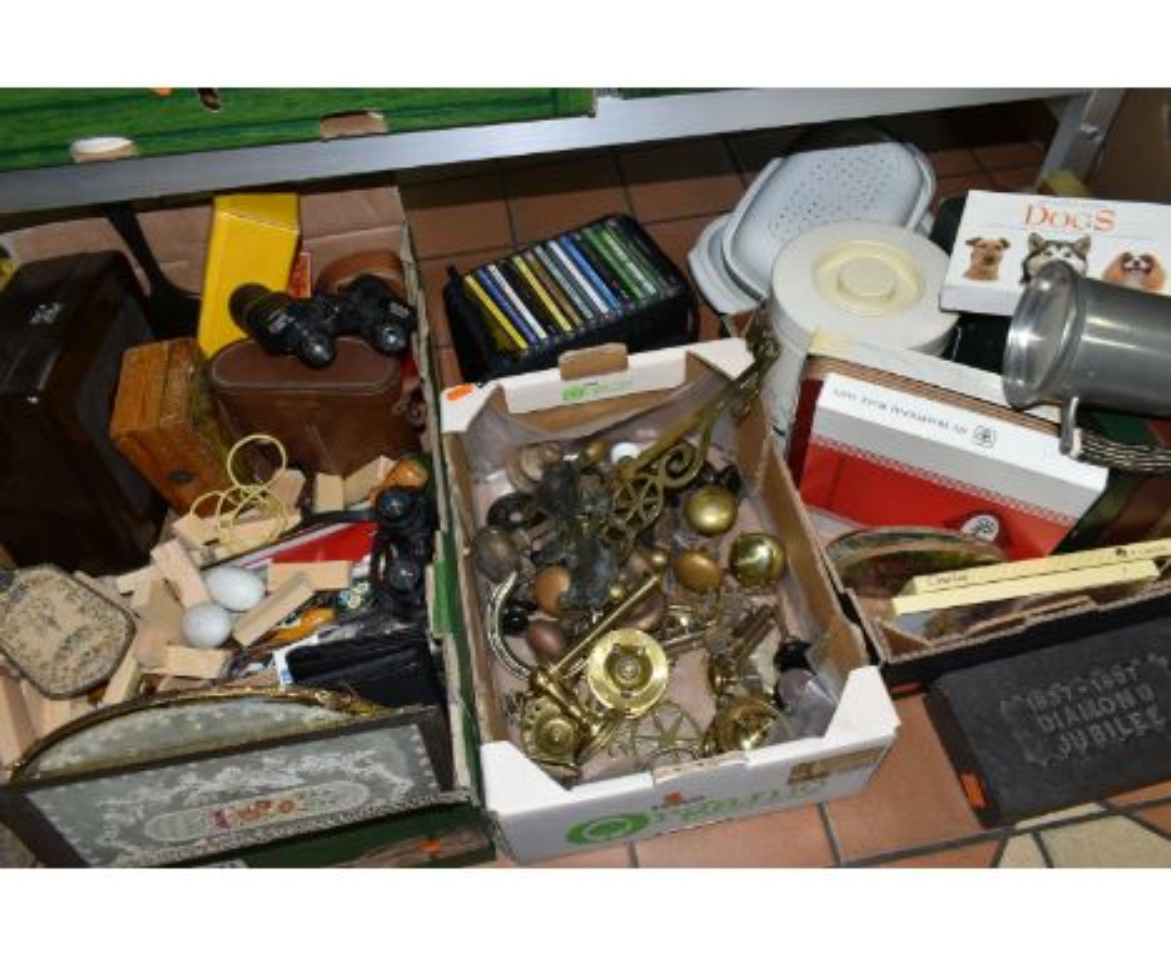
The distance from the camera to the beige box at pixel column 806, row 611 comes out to 151 cm.
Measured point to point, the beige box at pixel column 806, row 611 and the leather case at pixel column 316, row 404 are 53 cm apart.
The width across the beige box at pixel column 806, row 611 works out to 34 cm.
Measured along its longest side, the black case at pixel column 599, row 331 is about 26 cm.
